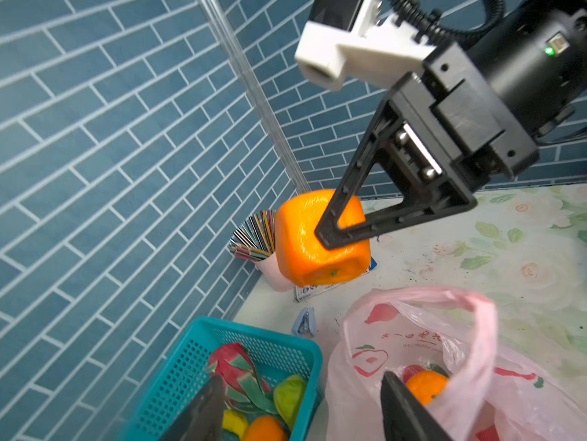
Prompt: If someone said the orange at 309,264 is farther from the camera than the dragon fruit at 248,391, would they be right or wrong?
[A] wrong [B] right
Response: [A]

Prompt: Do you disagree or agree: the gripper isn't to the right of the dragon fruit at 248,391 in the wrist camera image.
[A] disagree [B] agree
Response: [A]

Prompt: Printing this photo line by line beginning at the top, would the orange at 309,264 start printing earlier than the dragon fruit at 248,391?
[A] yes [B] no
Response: [A]

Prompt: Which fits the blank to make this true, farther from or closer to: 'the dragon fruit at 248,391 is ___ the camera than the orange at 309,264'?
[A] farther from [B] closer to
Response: [A]

